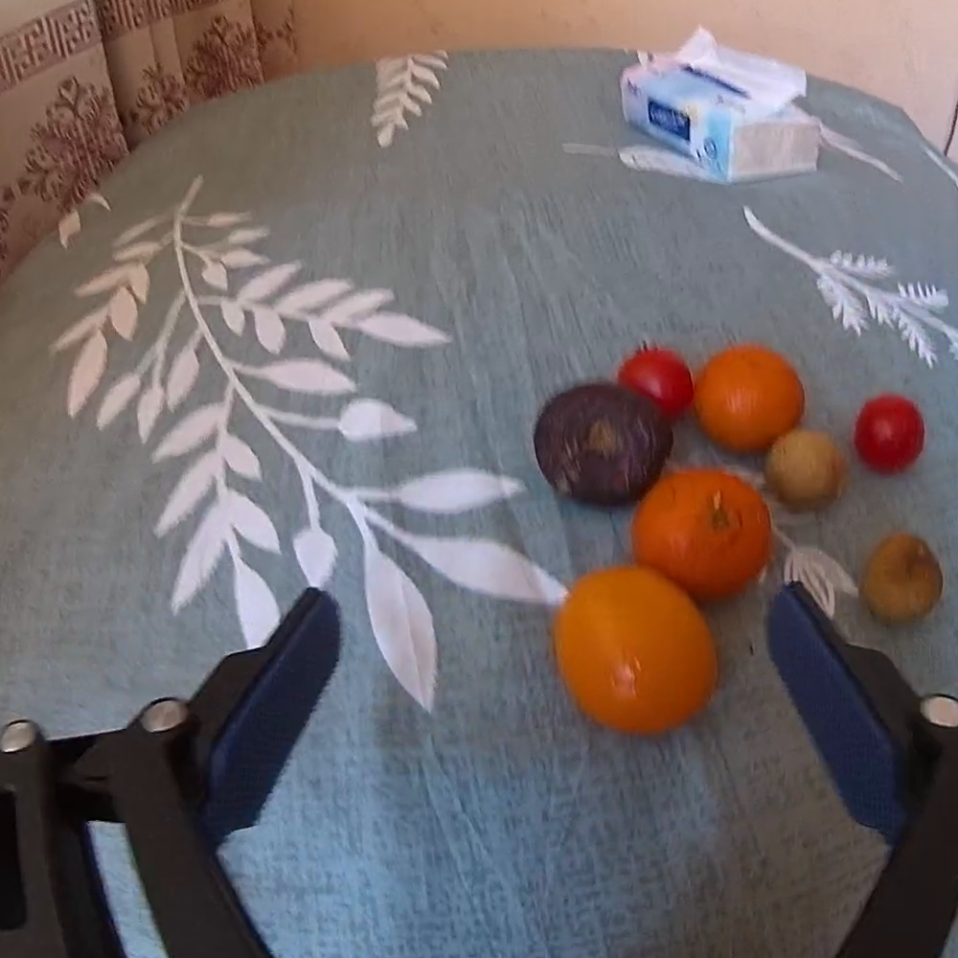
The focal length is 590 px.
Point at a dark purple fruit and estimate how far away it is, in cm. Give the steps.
Pixel: (599, 439)
Edges: (577, 499), (623, 388)
Size in the image = √((623 - 577)² + (499 - 388)²) = 120 px
Physical size ≈ 3.7 cm
Depth = focal length · physical size / size in the image = 590 · 3.7 / 120 = 18.2 cm
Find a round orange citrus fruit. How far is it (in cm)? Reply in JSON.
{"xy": [705, 530], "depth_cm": 14.5}
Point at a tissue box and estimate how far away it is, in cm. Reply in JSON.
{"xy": [695, 114], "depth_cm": 33.4}
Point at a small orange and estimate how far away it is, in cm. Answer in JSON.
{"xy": [636, 655], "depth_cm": 12.3}
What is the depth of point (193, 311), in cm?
24.4
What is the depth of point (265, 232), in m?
0.288
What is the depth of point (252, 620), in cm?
15.1
